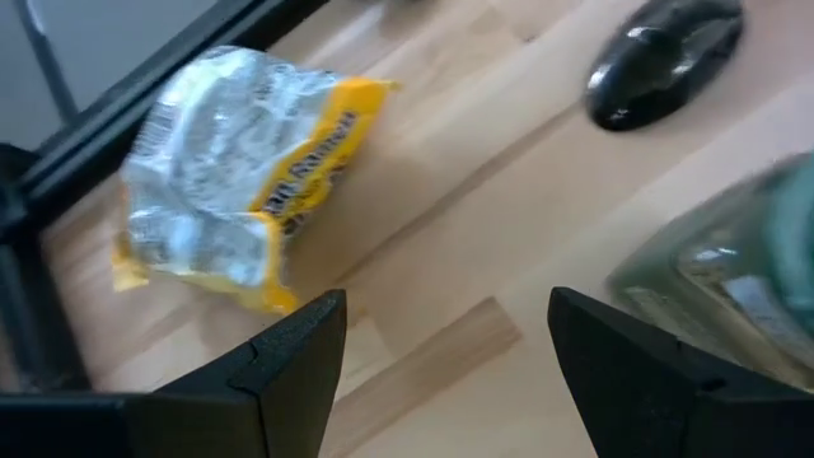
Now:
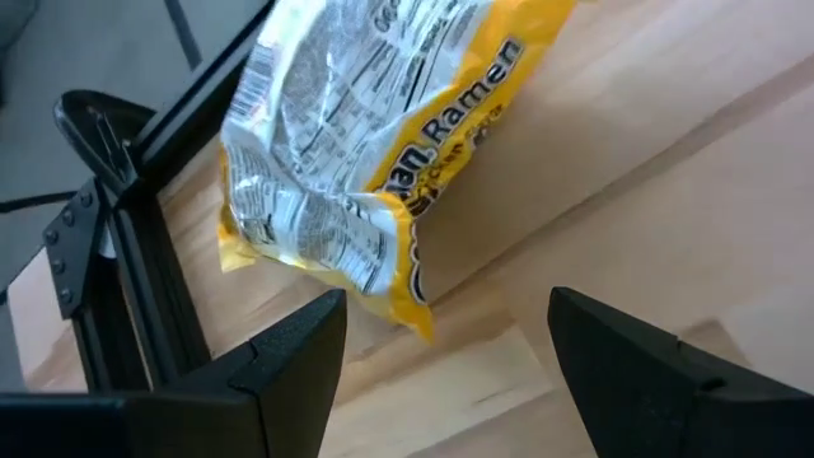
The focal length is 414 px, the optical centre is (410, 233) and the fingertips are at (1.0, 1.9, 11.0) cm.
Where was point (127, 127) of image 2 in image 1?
[10, 171]
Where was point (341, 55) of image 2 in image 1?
[229, 115]
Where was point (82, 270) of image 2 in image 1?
out of view
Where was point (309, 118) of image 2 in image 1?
[202, 159]
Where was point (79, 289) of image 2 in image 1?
out of view
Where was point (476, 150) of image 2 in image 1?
[332, 187]
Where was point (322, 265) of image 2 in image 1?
[209, 274]
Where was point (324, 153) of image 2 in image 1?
[214, 184]
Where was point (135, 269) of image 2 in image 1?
[13, 301]
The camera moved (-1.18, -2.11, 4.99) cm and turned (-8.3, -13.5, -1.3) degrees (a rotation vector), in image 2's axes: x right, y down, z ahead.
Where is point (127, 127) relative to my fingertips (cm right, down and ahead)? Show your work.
In image 1: (10, 171)
Lens distortion: small
Corrected for the turn = (10, 171) rotated by (8.3, 13.5, 1.3) degrees = (159, 117)
Parallax in x = 159 − 127 = 32 px
Pixels from centre = 159 − 410 = -251 px
Depth = (focal length × move right − pixels from centre × move ahead) / parallax = (414 × (-1.18) − (-251) × 4.99) / 32 = (-488.52 − (-1252.49)) / 32 = 763.97 / 32 = 23.9 cm
Right of the camera ≈ -16.6 cm
Down from the camera ≈ -6.1 cm
Offset = (right, down, depth) − fingertips = (-16.6, -6.1, 23.9) − (1.0, 1.9, 11.0) = (-17.6, -8.0, 12.9) cm
If I closed now, would that point be between the fingertips? no
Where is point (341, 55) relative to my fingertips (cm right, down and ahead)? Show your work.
In image 1: (229, 115)
Lens distortion: small
Corrected for the turn = (229, 115) rotated by (8.3, 13.5, 1.3) degrees = (333, 55)
Parallax in x = 333 − 341 = -8 px, too small to triangulate
Depth by eye ≈ 11.8 cm
Right of the camera = (x − centre x) × depth / focal length = (341 − 410) × 11.8 / 414 = -2.0 cm
Down from the camera = (y − centre y) × depth / focal length = (55 − 233) × 11.8 / 414 = -5.1 cm
Offset = (right, down, depth) − fingertips = (-2.0, -5.1, 11.8) − (1.0, 1.9, 11.0) = (-3.0, -7.0, 0.8) cm
If I closed now, would that point be between the fingertips? no
